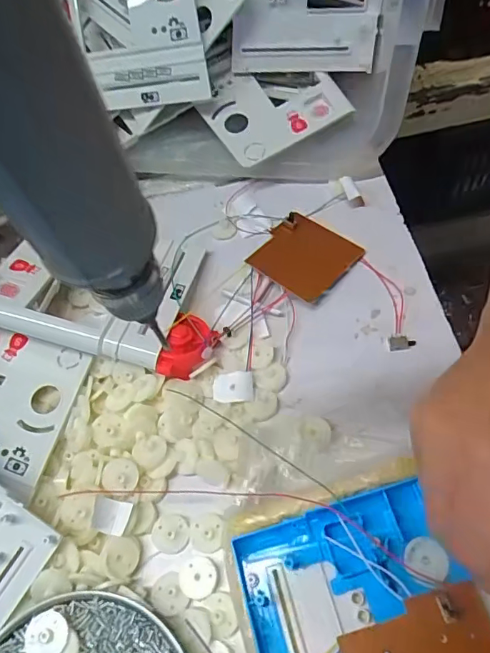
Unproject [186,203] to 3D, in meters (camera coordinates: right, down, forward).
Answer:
(-0.054, -0.113, 0.449)

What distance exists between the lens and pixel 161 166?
466 mm

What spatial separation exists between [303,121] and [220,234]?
120mm

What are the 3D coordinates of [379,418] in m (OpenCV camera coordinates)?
(0.092, 0.062, 0.333)

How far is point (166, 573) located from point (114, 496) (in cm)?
5.7

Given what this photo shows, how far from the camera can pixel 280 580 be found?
0.267 m

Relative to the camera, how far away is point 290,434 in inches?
12.81

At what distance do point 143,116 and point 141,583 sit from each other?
0.373 meters

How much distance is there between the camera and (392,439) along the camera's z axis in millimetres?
321

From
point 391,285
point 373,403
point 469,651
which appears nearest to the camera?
point 469,651

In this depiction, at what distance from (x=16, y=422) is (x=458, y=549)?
28.1cm

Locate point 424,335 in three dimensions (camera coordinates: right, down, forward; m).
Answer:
(0.131, 0.007, 0.358)

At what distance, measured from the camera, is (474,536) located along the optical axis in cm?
20.4

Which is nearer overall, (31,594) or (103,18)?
(31,594)

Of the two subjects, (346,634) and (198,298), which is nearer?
(346,634)

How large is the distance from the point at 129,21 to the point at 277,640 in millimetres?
461

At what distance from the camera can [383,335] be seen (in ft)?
1.200

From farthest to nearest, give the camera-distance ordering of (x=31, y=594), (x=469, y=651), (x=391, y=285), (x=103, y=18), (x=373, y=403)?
(x=103, y=18)
(x=391, y=285)
(x=373, y=403)
(x=31, y=594)
(x=469, y=651)

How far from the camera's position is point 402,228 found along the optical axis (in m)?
0.412

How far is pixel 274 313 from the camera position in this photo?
38.0cm

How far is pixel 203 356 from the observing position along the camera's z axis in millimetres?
352

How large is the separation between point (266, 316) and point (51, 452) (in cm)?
18.2

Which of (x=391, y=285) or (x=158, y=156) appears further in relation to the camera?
(x=158, y=156)
